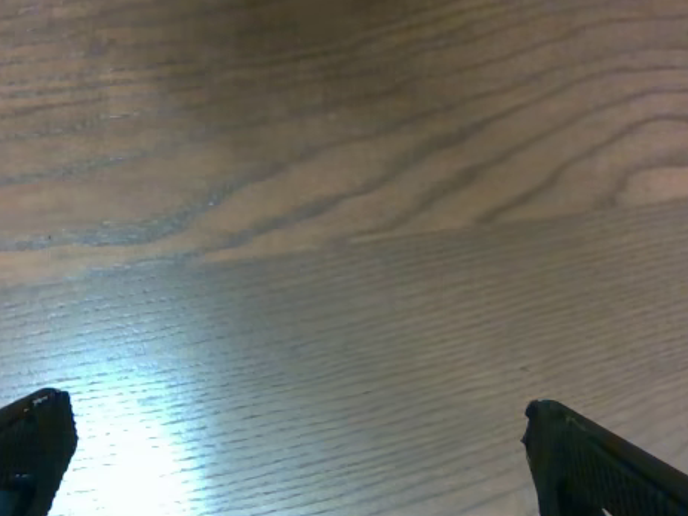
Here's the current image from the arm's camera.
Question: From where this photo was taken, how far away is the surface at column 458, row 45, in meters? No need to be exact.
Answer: 0.24

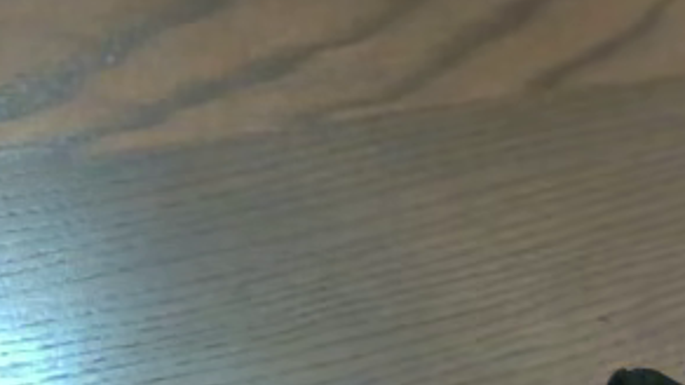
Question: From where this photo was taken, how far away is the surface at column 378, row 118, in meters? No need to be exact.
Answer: 0.24

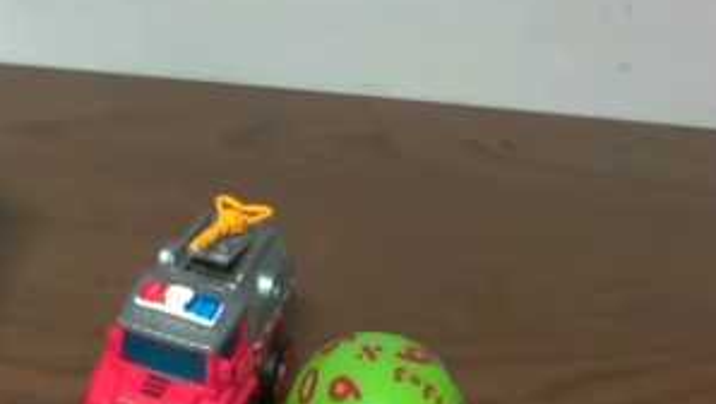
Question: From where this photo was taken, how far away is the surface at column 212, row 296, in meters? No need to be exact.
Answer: 0.27

